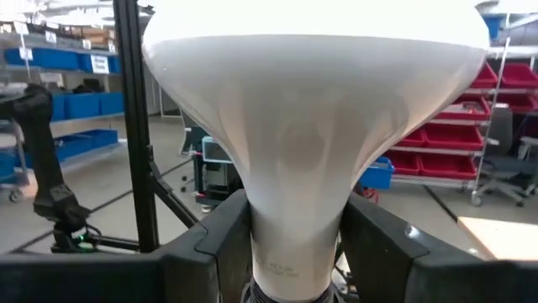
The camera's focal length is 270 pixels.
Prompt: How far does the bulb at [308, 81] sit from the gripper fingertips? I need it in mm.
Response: 63 millimeters.

